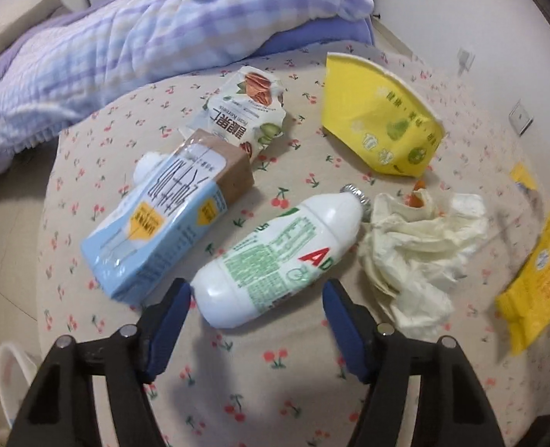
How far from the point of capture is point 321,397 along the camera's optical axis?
0.366 feet

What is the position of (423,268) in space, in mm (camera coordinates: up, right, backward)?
(-22, 73, -99)

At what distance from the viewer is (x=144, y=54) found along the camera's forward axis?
0.228m

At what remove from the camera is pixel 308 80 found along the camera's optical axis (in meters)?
0.237

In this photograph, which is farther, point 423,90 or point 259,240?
point 423,90

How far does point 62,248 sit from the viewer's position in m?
0.152

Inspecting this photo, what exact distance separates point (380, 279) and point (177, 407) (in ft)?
0.471

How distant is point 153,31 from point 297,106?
24.1cm

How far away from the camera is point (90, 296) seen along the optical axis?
132mm

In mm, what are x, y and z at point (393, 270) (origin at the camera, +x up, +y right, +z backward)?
(-23, 61, -108)

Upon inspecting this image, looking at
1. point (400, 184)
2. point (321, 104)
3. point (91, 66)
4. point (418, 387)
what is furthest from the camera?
point (91, 66)

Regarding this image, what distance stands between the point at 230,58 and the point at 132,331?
304mm

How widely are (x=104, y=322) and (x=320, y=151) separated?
21.5 cm

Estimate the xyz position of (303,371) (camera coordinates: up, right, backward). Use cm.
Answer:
(-8.6, 1.8, -11.9)

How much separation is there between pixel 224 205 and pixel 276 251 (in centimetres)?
4.7

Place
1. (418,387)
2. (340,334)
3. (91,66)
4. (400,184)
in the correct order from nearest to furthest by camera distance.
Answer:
1. (340,334)
2. (418,387)
3. (400,184)
4. (91,66)

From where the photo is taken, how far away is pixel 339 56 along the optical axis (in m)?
0.166

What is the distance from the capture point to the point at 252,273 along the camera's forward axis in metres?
0.121

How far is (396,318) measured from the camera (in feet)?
0.344

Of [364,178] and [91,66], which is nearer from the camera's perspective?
[364,178]

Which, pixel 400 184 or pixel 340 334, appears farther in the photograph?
pixel 400 184

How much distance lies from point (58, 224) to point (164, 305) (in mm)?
191

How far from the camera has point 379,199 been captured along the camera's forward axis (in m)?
0.130
